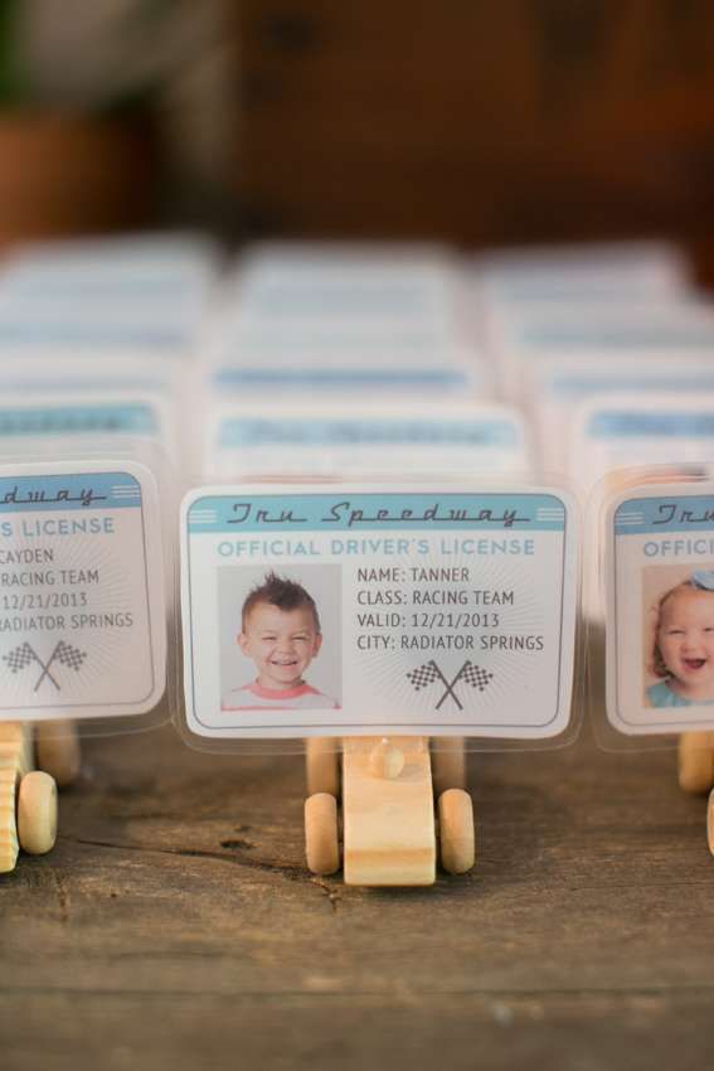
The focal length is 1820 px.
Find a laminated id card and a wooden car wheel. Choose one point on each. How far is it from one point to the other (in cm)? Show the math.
Laminated id card: pixel (378, 611), depth ≈ 40.1 cm
Wooden car wheel: pixel (37, 813), depth ≈ 39.7 cm
Gap across the image ≈ 8.6 cm
Depth gap = 40.1 − 39.7 = 0.4 cm
Straight-line distance = √(gap across the image² + depth gap²) = √(8.6² + 0.4²) = 8.6 cm
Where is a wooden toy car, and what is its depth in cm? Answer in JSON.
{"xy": [388, 810], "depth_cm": 39.1}
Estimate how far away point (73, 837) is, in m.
0.409
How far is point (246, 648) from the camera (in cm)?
40.0
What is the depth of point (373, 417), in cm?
46.4
